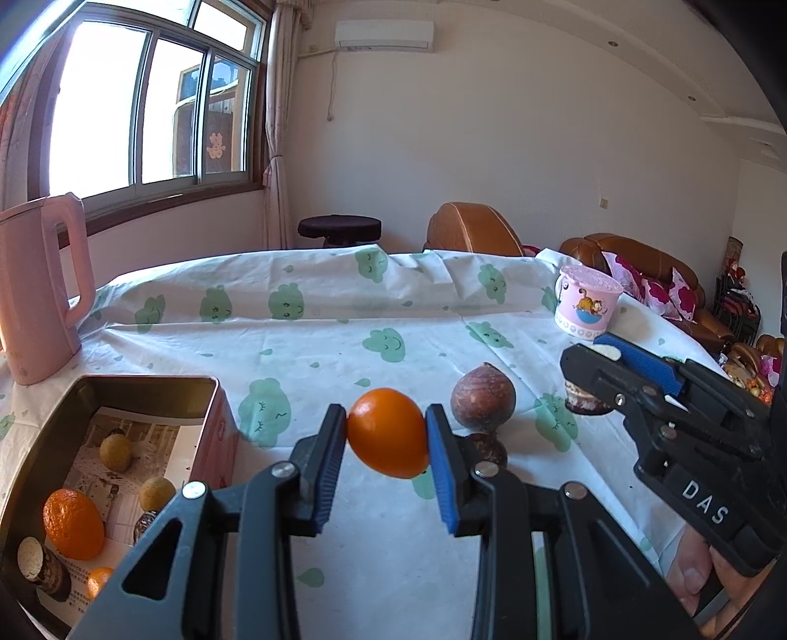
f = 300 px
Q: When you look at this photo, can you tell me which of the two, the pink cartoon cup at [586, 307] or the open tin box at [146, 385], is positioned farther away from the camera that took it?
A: The pink cartoon cup
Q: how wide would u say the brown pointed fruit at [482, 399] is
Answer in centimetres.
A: Around 4.8 cm
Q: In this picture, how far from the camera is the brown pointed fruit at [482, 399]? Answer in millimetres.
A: Around 194 mm
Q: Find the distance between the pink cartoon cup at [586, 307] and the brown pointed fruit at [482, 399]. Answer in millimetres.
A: Around 265 mm
